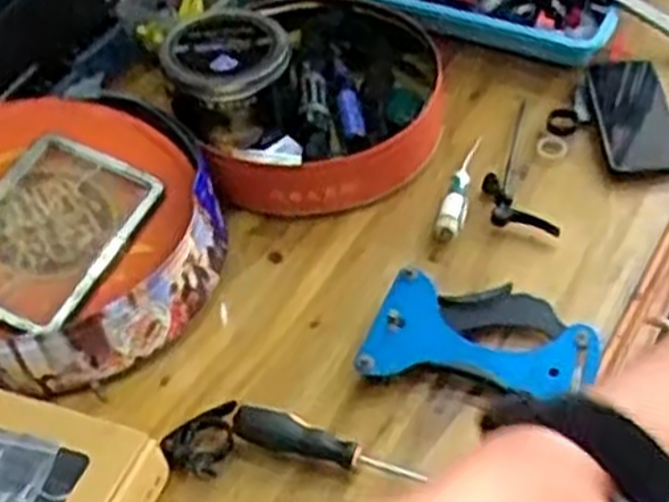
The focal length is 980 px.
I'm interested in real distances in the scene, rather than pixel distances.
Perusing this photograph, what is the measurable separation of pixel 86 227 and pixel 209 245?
107mm

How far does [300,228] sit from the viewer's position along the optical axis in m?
0.972

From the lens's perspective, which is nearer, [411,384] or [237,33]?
[411,384]

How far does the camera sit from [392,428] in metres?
0.802

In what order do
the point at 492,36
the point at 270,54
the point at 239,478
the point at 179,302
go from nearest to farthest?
1. the point at 239,478
2. the point at 179,302
3. the point at 270,54
4. the point at 492,36

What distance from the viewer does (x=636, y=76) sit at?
3.400 feet

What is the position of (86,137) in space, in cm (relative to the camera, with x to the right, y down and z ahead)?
(-22.3, -10.2, 93.4)

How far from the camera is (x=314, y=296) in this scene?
0.911m

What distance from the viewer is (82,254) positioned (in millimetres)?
871

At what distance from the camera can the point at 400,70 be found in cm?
109.1

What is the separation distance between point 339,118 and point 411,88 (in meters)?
0.119

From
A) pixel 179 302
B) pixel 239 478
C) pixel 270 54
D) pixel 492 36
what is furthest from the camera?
pixel 492 36

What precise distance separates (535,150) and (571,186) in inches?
2.85

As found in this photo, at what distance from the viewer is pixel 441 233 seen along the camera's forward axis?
0.925 m

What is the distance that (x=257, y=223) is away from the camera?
3.228 ft

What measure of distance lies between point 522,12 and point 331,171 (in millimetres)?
354

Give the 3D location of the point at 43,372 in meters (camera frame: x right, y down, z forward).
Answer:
(-0.233, 0.099, 0.816)

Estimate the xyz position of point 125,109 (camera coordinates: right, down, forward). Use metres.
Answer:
(-0.195, -0.132, 0.965)

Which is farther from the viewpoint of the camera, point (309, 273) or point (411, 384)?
point (309, 273)

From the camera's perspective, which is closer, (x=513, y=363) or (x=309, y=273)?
(x=513, y=363)

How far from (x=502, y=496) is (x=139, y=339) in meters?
0.668

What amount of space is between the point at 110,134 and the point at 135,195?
0.243 feet

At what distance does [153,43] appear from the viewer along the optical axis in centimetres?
111.3
